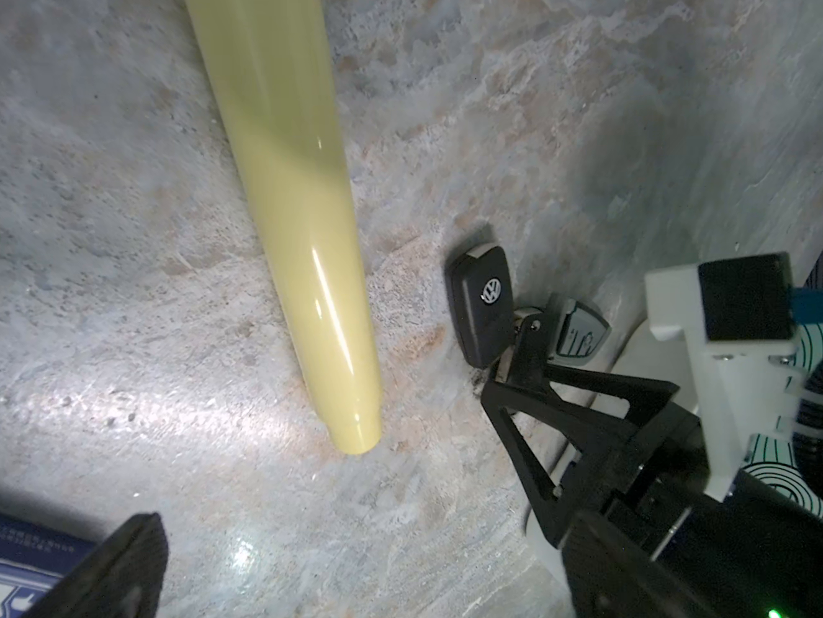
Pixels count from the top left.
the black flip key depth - 0.20 m.
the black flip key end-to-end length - 0.06 m.
